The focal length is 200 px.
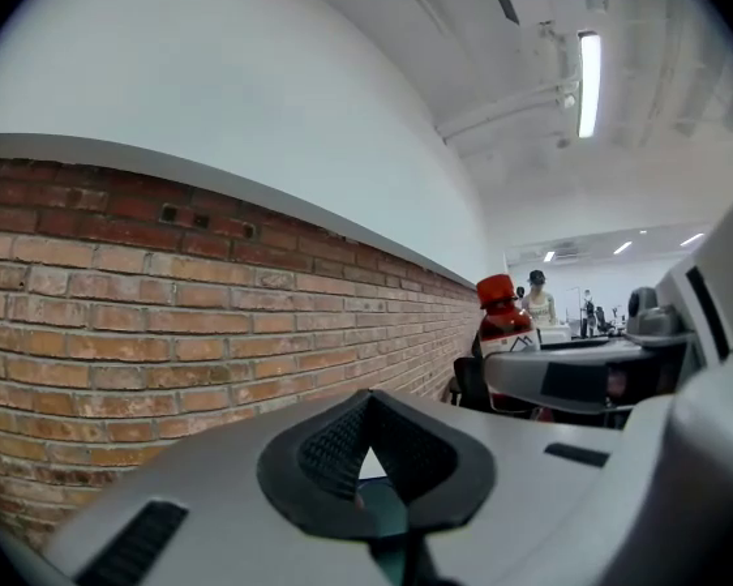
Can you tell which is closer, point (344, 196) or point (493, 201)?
point (344, 196)

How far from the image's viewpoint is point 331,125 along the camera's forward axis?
0.508 metres

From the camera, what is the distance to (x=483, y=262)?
7.081 feet

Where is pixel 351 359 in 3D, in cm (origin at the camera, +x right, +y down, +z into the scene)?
(-5.4, 23.9, 68.2)

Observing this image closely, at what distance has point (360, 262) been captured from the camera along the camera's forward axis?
76.3cm

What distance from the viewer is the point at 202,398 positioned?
33.5 cm

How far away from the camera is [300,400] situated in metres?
0.518

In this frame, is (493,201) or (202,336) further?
(493,201)

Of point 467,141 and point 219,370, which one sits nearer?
point 219,370

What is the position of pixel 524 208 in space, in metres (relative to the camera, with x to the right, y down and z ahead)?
(2.389, -1.288, 2.365)

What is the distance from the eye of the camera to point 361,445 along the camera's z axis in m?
0.093

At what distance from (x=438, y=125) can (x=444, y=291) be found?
1527 millimetres

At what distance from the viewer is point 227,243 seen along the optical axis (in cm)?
41.6

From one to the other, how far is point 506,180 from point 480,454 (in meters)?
3.791

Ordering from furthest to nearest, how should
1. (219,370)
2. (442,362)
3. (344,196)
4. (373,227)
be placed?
(442,362) → (373,227) → (344,196) → (219,370)

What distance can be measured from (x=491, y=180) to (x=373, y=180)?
3.026 meters

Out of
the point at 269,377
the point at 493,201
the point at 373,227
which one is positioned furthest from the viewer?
the point at 493,201

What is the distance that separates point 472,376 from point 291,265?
98.2 cm

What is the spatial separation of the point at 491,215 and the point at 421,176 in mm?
2467

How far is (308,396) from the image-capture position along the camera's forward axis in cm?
53.9

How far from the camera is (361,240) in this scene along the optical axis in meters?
0.693

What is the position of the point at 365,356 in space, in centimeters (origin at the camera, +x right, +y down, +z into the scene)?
(-0.3, 24.7, 73.9)

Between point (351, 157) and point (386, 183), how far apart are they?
0.190m
